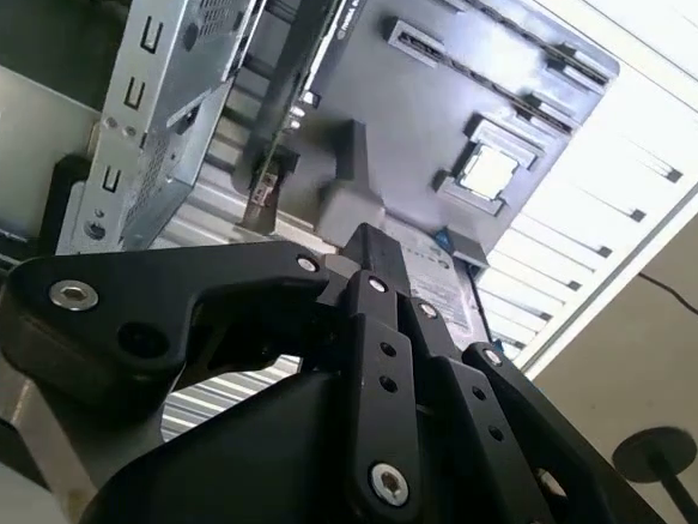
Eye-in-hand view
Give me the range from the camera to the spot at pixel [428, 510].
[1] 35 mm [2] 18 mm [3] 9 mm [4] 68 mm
[4] 68 mm
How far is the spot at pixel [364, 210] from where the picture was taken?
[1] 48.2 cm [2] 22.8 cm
[2] 22.8 cm
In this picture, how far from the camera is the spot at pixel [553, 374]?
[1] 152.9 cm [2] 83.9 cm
[1] 152.9 cm
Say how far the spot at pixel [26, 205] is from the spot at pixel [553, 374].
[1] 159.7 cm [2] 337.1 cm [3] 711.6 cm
[1] 159.7 cm
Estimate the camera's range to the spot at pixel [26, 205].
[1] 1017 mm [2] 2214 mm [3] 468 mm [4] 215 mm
[4] 215 mm
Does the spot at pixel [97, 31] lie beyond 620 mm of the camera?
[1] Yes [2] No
[2] No
